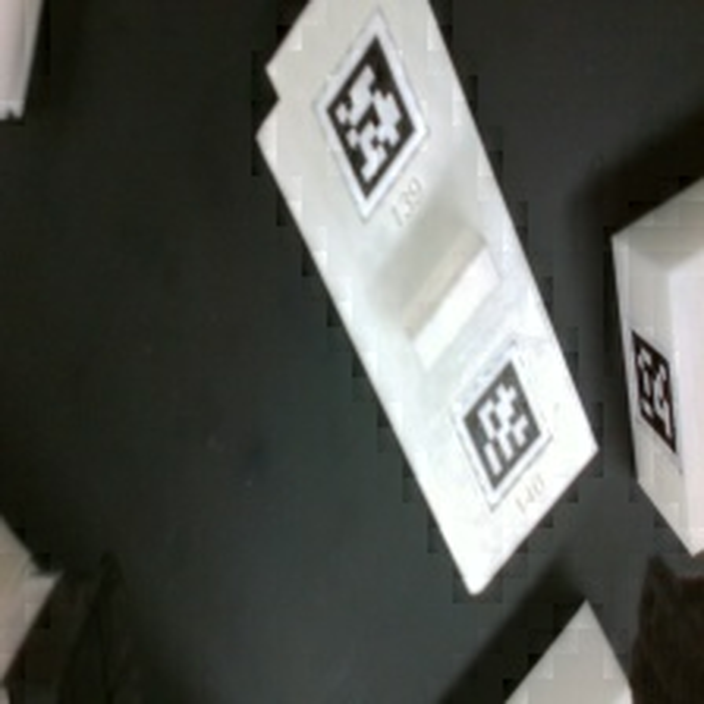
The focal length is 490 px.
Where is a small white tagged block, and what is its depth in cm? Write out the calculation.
Location: (372, 146)
Edge pixels: (341, 316), (519, 247)
Apparent span = √((519 - 341)² + (316 - 247)²) = 191 px
Real span ≈ 6.0 cm
Distance = focal length · real span / apparent span = 490 · 6.0 / 191 = 15.4 cm
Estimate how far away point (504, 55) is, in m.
0.163
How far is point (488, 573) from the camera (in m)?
0.182
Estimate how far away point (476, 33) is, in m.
0.161
